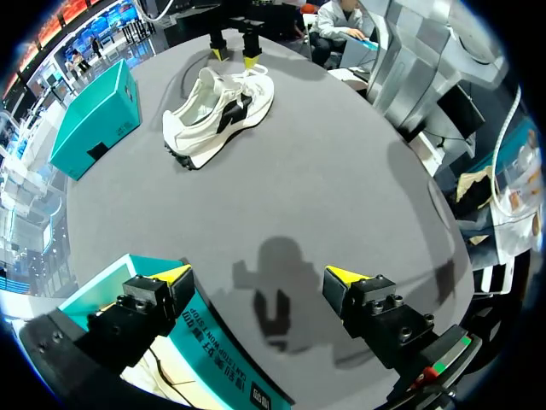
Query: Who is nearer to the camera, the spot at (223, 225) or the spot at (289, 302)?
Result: The spot at (289, 302).
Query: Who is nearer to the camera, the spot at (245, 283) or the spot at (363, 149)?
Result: The spot at (245, 283).
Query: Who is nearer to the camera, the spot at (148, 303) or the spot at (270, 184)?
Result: The spot at (148, 303).
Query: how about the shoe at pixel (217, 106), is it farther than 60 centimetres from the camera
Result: No.
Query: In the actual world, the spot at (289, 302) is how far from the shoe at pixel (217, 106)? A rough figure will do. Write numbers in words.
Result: Thirty-five centimetres.
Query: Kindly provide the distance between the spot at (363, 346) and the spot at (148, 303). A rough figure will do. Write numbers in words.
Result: Thirty-seven centimetres.
